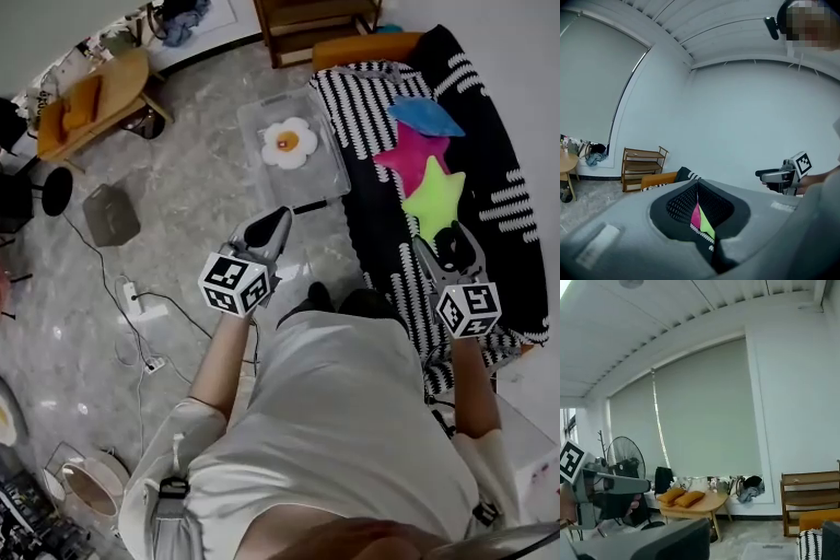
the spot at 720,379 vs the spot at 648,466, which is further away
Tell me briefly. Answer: The spot at 648,466 is the farther one.
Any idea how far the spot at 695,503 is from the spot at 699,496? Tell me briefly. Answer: Best guess: 0.13 m.
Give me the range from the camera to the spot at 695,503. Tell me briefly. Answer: The camera is 1.72 m from the spot at 695,503.
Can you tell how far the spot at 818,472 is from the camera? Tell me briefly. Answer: 1.16 m, roughly.
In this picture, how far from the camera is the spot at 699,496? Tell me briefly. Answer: 1.82 m from the camera.
